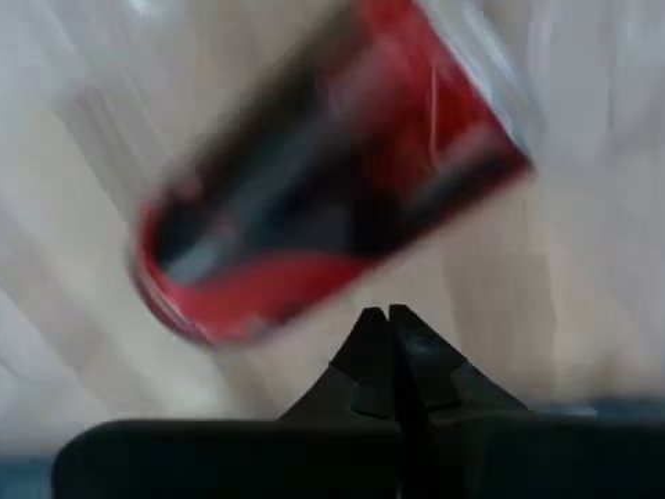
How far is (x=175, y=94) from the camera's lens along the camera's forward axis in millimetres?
155

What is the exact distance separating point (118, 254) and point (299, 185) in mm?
100

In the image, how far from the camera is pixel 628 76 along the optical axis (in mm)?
134

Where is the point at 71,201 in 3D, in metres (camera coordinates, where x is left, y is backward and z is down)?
(0.110, -0.188, -0.020)

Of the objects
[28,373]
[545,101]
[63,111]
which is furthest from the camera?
[28,373]

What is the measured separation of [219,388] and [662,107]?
0.773ft

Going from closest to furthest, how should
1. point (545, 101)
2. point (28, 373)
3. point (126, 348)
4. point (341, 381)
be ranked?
point (341, 381), point (545, 101), point (126, 348), point (28, 373)

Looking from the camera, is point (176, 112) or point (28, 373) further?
point (28, 373)

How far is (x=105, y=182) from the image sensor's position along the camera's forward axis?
180 millimetres

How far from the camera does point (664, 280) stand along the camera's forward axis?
0.174m

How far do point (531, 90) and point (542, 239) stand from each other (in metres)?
0.058

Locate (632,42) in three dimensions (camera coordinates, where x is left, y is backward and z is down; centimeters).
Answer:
(-8.8, -12.9, -6.0)

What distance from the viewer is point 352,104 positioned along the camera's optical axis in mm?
138

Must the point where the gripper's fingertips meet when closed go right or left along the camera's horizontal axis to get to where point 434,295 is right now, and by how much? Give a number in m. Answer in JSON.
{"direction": "right", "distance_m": 0.033}

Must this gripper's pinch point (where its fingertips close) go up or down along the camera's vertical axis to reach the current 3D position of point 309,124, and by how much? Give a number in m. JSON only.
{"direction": "up", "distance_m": 0.059}

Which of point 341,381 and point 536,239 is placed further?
point 536,239

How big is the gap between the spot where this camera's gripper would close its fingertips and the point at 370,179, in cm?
6.0

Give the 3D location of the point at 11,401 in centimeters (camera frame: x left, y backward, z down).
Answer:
(20.6, -28.5, 9.8)

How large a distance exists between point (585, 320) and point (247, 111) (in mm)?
163

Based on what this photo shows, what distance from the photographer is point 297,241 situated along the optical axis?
172 mm

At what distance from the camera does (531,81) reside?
5.45 inches

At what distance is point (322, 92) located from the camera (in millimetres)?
140

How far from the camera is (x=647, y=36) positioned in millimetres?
128

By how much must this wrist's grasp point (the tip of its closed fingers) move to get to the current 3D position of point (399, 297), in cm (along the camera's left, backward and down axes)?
(-1.8, -8.7, 0.2)

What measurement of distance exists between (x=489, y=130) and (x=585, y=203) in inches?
1.93

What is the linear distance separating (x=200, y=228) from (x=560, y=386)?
0.183m

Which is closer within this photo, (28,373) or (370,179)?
(370,179)
